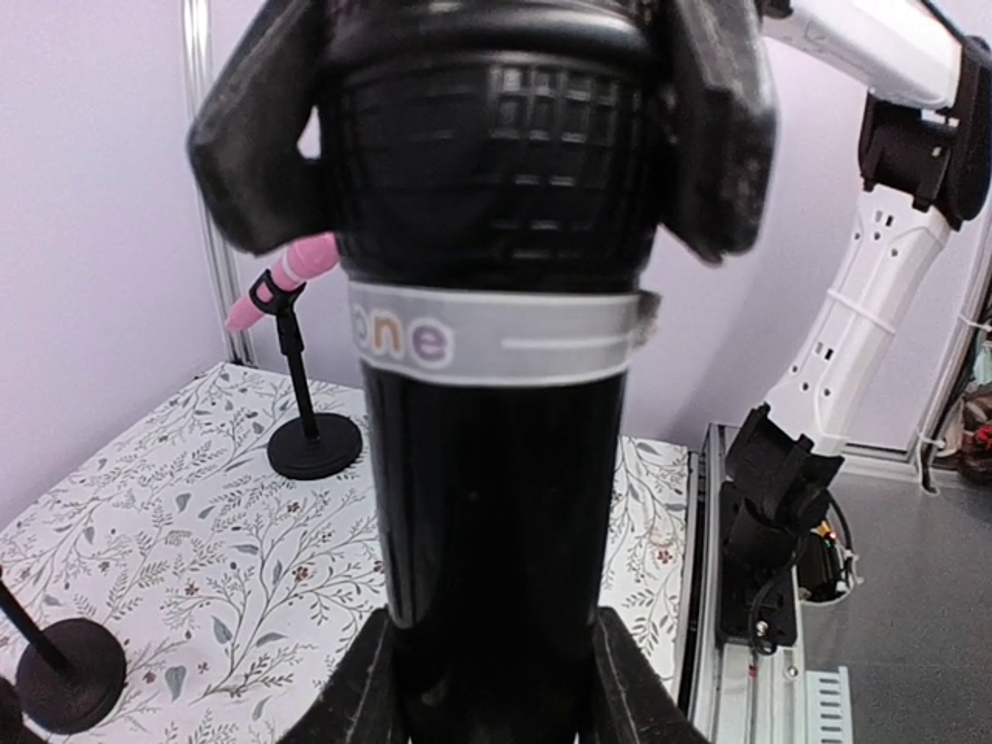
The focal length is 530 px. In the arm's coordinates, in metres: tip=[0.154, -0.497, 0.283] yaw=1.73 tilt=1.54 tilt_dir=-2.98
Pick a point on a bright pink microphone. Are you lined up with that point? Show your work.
Bright pink microphone: at (312, 256)
Going straight down, the gripper lands at: (493, 631)
Offset right in the picture ≈ -0.153 m
Offset up in the picture ≈ 0.360 m
Picture right, in the arm's axes = (cos(yaw), sin(yaw)) = (cos(1.73), sin(1.73)) = (-0.159, 0.987)
Picture up, in the arm's axes = (-sin(yaw), cos(yaw)) = (-0.987, -0.159)
Move = offset right * picture right + offset up * picture up = -0.153 * (-0.159, 0.987) + 0.360 * (-0.987, -0.159) = (-0.331, -0.208) m
Target = tip + move = (0.154, -0.497) + (-0.331, -0.208) = (-0.177, -0.705) m
Length of the move = sqrt((-0.331)^2 + (-0.208)^2) = 0.391 m
Lined up (within 0.02 m)? 0.391 >= 0.02, so no
